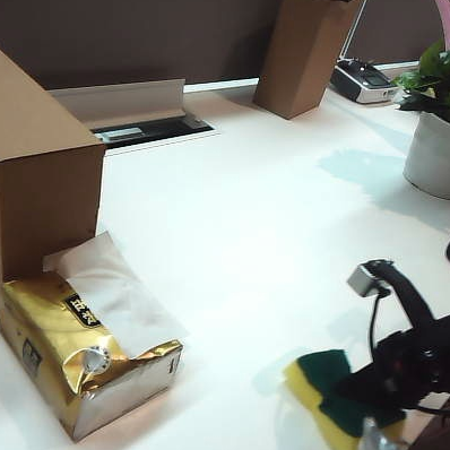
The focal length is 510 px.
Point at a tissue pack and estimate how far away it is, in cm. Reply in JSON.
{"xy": [69, 353], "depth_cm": 39.6}
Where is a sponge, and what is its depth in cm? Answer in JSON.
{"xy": [312, 375], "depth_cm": 48.6}
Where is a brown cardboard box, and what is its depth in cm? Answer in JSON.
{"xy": [6, 169], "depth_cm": 38.0}
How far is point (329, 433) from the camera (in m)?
0.46
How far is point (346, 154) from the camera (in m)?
1.00
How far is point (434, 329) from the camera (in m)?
0.43
